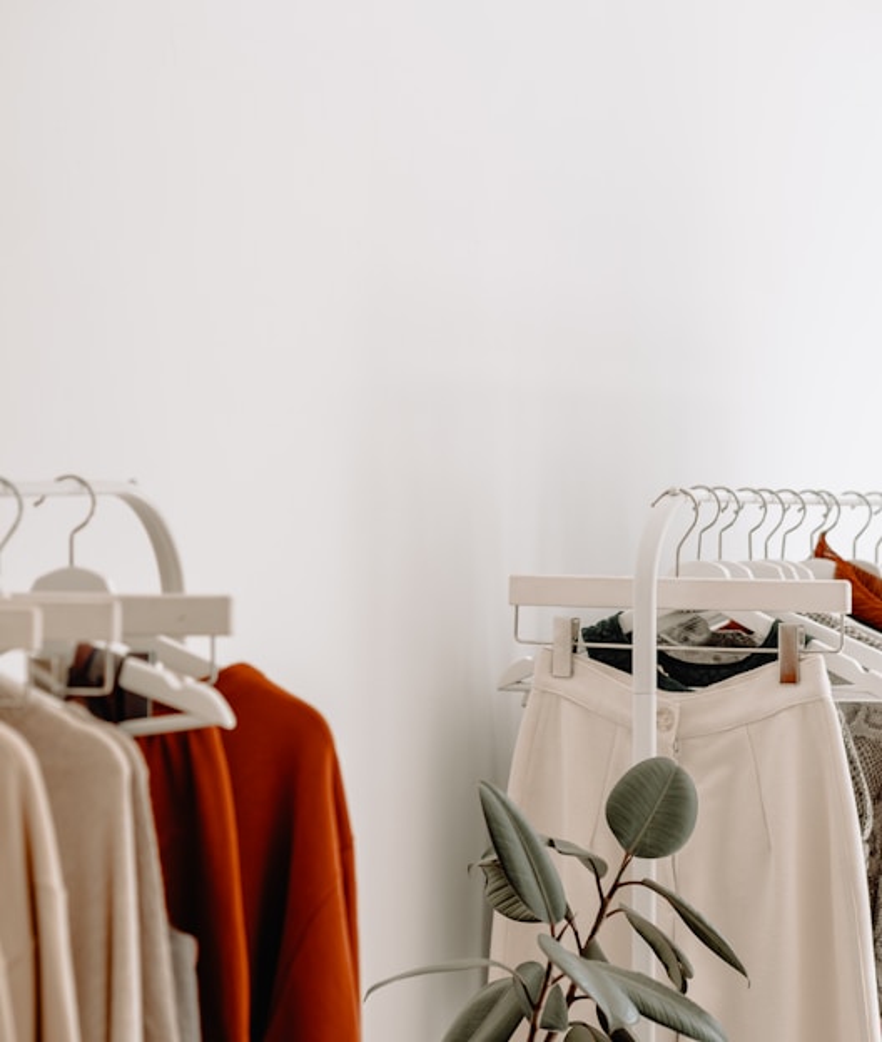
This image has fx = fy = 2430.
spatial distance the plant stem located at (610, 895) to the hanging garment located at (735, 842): 37.0 centimeters
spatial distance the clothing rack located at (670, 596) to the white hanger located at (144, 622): 77.4 centimeters
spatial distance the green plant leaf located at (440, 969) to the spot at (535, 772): 48.9 centimeters
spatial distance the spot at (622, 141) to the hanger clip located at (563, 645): 98.4 centimeters
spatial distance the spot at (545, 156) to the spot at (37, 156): 103.7 centimeters
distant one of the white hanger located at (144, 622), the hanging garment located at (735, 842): the hanging garment
